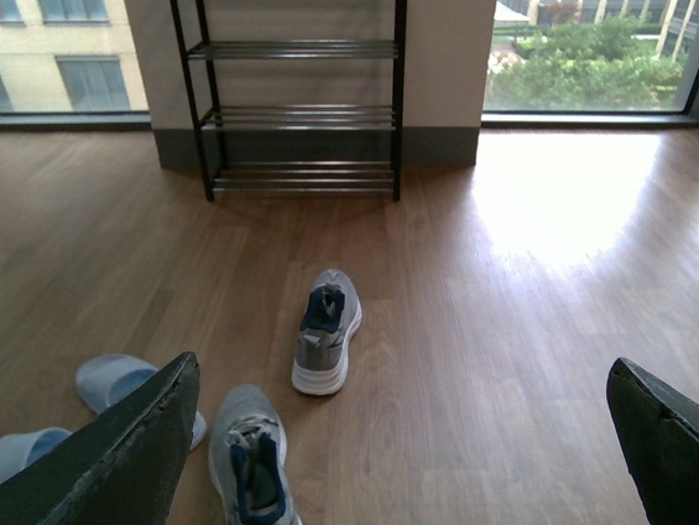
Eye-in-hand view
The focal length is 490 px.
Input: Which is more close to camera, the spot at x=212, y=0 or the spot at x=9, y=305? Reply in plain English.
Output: The spot at x=9, y=305 is nearer the lens.
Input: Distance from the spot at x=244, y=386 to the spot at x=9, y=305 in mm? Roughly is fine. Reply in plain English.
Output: The distance is about 517 mm.
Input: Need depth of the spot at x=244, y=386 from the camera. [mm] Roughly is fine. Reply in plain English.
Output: It's about 713 mm away.
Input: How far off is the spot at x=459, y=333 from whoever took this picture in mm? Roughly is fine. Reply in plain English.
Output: Somewhere near 849 mm.
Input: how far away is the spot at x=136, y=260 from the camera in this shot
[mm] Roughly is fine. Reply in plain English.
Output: Roughly 1033 mm from the viewpoint.
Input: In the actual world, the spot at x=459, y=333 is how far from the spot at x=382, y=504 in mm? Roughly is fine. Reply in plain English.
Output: Just about 336 mm.
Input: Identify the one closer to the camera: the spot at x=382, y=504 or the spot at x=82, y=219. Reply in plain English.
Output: Going with the spot at x=382, y=504.
